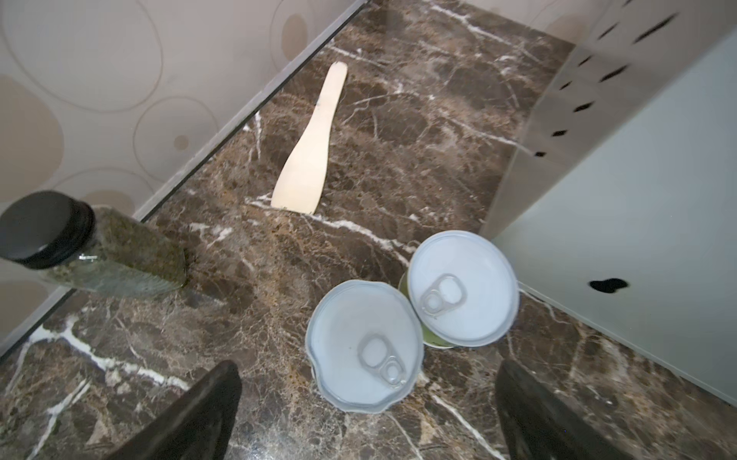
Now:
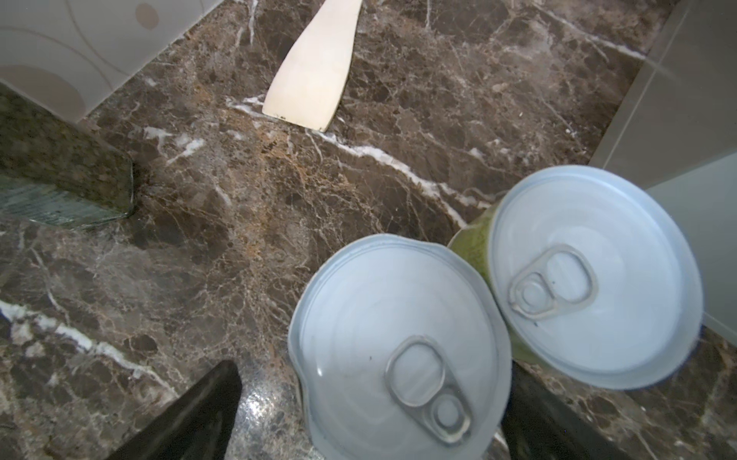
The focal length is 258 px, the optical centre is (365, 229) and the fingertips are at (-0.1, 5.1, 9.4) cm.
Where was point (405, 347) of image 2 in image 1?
[368, 339]
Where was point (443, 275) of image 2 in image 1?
[386, 298]
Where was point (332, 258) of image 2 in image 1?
[325, 296]
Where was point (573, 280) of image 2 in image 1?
[454, 292]
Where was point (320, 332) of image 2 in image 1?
[322, 337]
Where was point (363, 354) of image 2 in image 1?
[345, 346]
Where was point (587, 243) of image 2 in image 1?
[460, 271]
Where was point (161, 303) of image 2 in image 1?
[210, 344]
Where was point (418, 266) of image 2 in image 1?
[372, 295]
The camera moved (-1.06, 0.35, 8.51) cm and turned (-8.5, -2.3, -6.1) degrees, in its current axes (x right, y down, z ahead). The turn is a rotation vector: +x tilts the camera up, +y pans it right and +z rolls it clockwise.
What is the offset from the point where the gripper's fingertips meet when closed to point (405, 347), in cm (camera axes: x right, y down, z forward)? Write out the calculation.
Match in image 1: (368, 339)
Lens distortion: small, but non-square pixels can throw off triangulation
Depth ≈ 8.7 cm
Right of the camera ≈ 1.4 cm
Down from the camera ≈ 3.7 cm
Offset = (right, down, depth) − fingertips = (1.4, 3.7, 8.7) − (-0.1, 5.1, 9.4) = (1.5, -1.4, -0.7) cm
Between the fingers? maybe
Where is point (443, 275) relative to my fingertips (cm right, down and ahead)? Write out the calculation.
Match in image 1: (386, 298)
Lens distortion: small
With the camera's turn undone = (386, 298) rotated by (8.5, 2.3, 6.1) degrees = (390, 261)
Parallax in x = 390 − 443 = -53 px
Pixels from centre = 390 − 365 = 25 px
Depth = (focal length × move right − pixels from centre × move ahead) ÷ parallax = (258 × (-1.06) − 25 × 8.51) ÷ (-53) = (-273.48 − 212.75) ÷ (-53) = -486.23 ÷ (-53) = 9.2 cm
Right of the camera = (x − centre x) × depth ÷ focal length = (443 − 365) × 9.2 ÷ 258 = 2.8 cm
Down from the camera = (y − centre y) × depth ÷ focal length = (275 − 229) × 9.2 ÷ 258 = 1.6 cm
Offset = (right, down, depth) − fingertips = (2.8, 1.6, 9.2) − (-0.1, 5.1, 9.4) = (2.9, -3.5, -0.2) cm
Between the fingers? no
